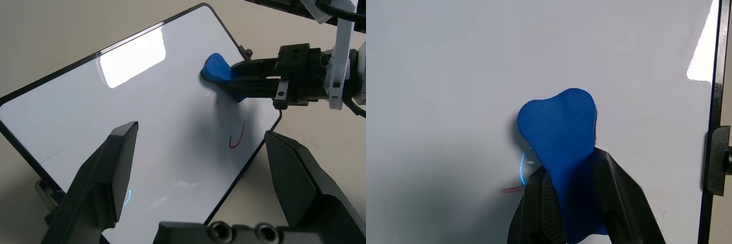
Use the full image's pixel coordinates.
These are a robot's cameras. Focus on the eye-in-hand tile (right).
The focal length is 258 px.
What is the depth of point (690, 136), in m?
0.179
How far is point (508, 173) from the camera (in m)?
0.166
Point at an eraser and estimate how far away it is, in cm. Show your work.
Pixel: (562, 136)
Edges: (550, 97), (594, 233)
Size in pixels = √((594 - 550)² + (233 - 97)²) = 143 px
Real size ≈ 7.3 cm
Depth = focal length × real size / size in pixels = 258 × 7.3 / 143 = 13.2 cm
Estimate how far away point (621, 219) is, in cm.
8.2
